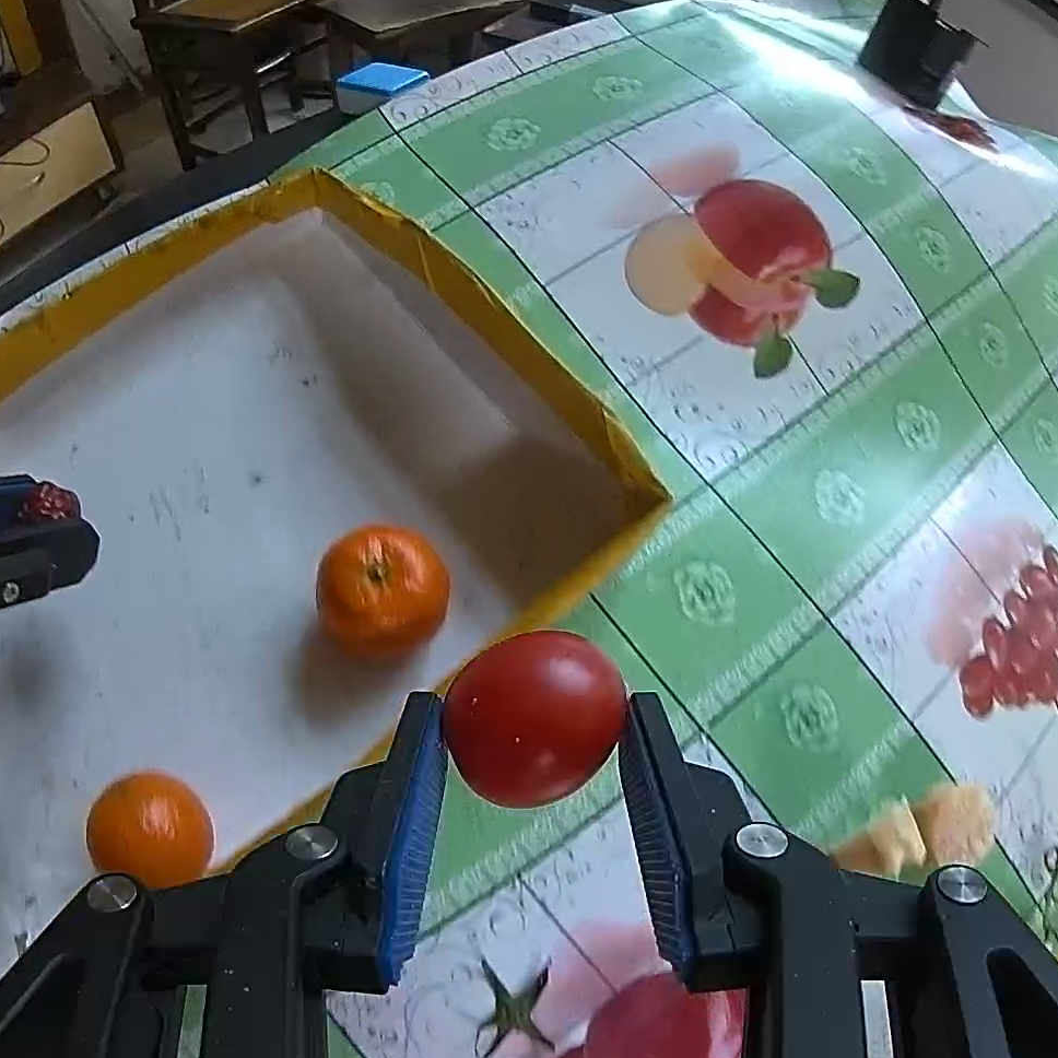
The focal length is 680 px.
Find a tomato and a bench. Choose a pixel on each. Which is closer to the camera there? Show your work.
Tomato: at (535, 719), depth ≈ 10.7 cm
Bench: at (427, 1), depth ≈ 93.7 cm
Comparison: 10.7 < 93.7
Closer to the camera: tomato
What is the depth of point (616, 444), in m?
0.172
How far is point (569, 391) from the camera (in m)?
0.179
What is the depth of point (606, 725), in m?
0.110
